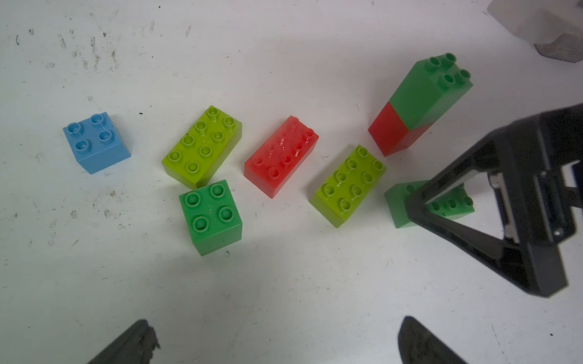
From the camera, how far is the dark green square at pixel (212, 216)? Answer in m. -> 0.151 m
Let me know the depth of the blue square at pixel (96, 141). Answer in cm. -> 17.7 cm
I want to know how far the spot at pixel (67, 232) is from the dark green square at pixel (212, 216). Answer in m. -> 0.110 m
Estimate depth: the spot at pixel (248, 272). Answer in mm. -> 179 mm
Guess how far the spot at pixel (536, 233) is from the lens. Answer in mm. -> 112 mm
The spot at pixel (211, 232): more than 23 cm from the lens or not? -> no
